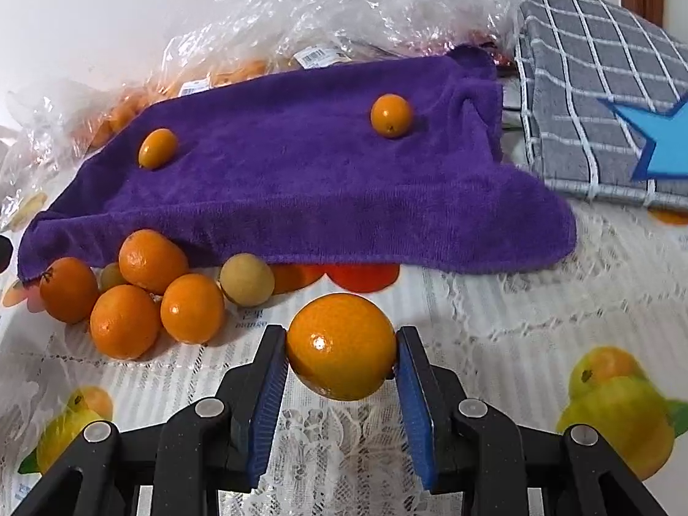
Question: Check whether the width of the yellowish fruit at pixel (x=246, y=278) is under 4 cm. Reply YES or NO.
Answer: YES

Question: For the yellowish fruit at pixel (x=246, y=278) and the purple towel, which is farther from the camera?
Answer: The purple towel

